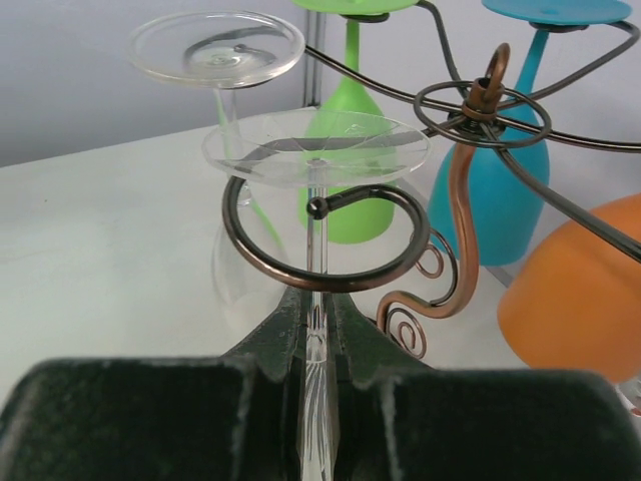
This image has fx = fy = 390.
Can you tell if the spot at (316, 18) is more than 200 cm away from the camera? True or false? false
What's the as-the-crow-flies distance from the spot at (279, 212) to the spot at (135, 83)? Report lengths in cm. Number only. 37.7
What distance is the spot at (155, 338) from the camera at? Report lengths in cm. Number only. 42.8
